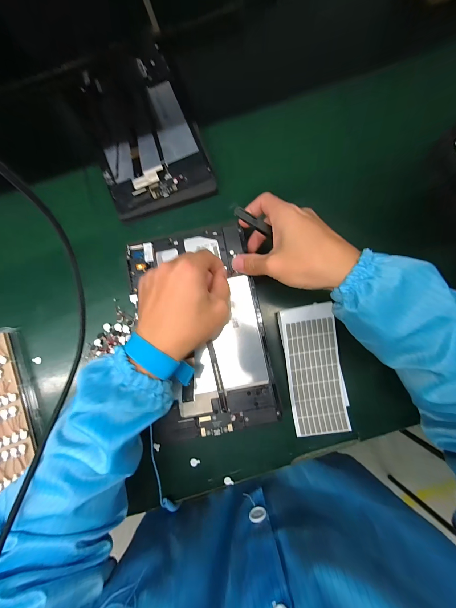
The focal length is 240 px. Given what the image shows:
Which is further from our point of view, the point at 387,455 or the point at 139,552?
the point at 387,455

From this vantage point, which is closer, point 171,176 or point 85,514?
point 85,514

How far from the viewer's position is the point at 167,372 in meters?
0.208

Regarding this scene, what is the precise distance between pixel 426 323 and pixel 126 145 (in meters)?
0.435

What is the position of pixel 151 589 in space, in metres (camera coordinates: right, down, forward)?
(-0.063, 0.235, 0.197)

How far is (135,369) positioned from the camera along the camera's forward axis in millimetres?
198

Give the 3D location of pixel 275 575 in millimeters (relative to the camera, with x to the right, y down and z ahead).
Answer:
(38, 218, 191)

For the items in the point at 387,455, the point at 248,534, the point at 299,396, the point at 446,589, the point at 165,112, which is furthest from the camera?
the point at 387,455

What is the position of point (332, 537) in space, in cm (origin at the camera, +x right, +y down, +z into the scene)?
(9.8, 21.8, 22.3)

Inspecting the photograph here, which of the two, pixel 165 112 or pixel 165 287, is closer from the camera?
pixel 165 287

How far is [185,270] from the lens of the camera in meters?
0.205

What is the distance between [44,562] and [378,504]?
1.020 ft

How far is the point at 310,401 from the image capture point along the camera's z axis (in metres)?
0.318

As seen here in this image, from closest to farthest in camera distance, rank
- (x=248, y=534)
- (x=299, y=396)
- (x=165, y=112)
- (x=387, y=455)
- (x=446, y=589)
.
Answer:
(x=446, y=589) → (x=248, y=534) → (x=299, y=396) → (x=165, y=112) → (x=387, y=455)

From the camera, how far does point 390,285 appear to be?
7.42 inches

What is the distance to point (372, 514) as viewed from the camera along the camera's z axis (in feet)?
0.798

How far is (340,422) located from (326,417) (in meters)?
0.019

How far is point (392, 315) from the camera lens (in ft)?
0.637

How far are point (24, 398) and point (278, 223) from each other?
0.401 meters

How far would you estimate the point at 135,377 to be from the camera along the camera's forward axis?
7.69 inches

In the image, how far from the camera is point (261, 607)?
0.174 m

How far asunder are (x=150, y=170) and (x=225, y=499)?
45.9 cm

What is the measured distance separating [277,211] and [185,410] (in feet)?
0.780
